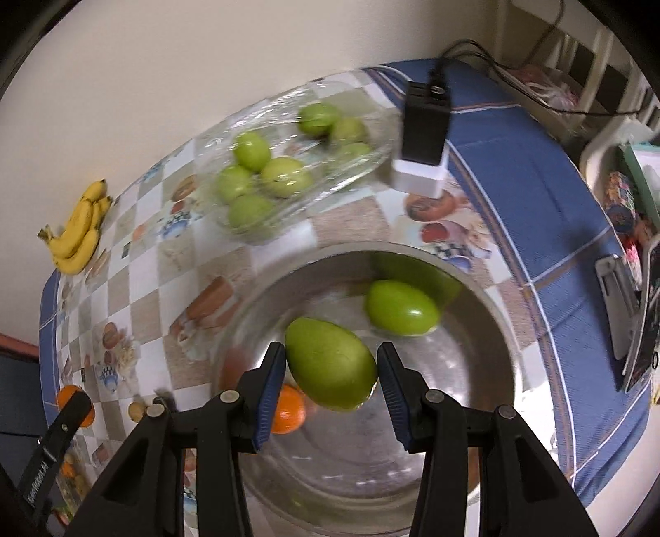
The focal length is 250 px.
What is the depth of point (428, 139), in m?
0.164
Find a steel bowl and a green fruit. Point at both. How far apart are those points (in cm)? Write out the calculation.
Steel bowl: pixel (501, 326), depth ≈ 14.6 cm
Green fruit: pixel (330, 363), depth ≈ 10.9 cm
Offset across the image ≈ 12.0 cm
Depth offset = 14.6 - 10.9 = 3.7 cm
Distance = √(offset across the image² + depth offset²) = √(12.0² + 3.7²) = 12.6 cm
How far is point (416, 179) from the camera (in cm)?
20.2
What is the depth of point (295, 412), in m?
0.167
